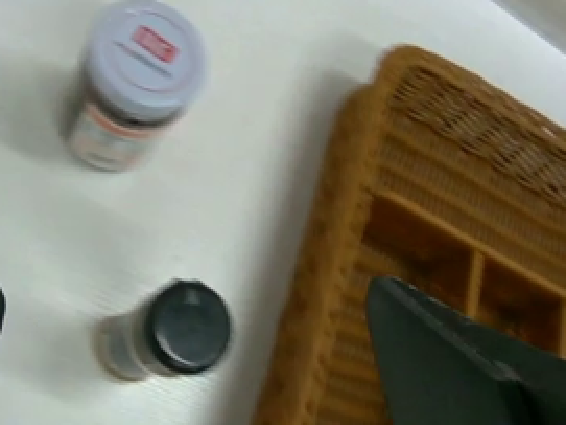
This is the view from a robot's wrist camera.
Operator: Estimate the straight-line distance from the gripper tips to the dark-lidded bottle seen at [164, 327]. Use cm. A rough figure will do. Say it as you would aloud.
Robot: twelve centimetres
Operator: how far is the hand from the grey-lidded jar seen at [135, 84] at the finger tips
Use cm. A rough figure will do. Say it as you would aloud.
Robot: eighteen centimetres
